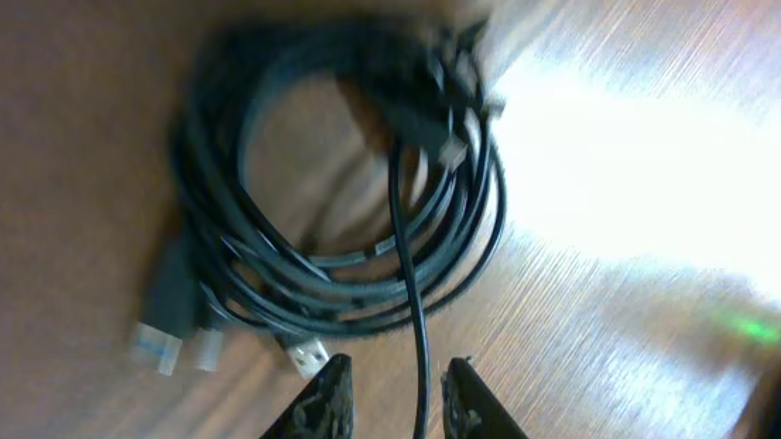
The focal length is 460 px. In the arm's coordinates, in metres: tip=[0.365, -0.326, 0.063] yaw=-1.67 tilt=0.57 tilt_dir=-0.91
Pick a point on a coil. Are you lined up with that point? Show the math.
Coil: pixel (338, 295)
Spot straight below the gripper: (326, 305)
Error right in the image ≈ 0.004 m
Error up in the image ≈ 0.003 m
Image right, in the arm's axes = (cos(yaw), sin(yaw)) = (cos(-1.67), sin(-1.67)) = (-0.099, -0.995)
Image up, in the arm's axes = (-sin(yaw), cos(yaw)) = (0.995, -0.099)
Move = error right * image right + error up * image up = 0.004 * (-0.099, -0.995) + 0.003 * (0.995, -0.099) = (0.003, -0.004) m
Goal = tip + move = (0.365, -0.326) + (0.003, -0.004) = (0.368, -0.330) m
Distance to move = sqrt(0.003^2 + (-0.004)^2) = 0.005 m
Lined up (within 0.02 m)? 0.005 < 0.02, so yes
